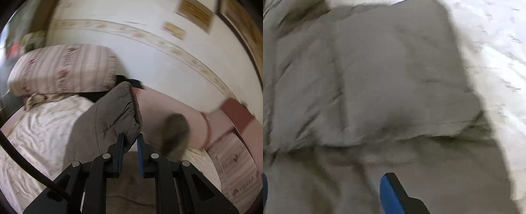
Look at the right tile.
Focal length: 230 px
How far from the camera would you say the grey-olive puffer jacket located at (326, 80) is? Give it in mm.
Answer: approx. 203 millimetres
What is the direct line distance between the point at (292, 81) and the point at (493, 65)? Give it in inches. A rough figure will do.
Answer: approx. 9 inches
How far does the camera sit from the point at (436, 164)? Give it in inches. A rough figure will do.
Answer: approx. 7 inches
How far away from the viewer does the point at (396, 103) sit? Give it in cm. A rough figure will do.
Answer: approx. 19 centimetres
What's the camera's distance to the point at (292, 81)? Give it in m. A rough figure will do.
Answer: approx. 0.21 metres
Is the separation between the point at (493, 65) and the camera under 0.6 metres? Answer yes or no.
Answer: yes
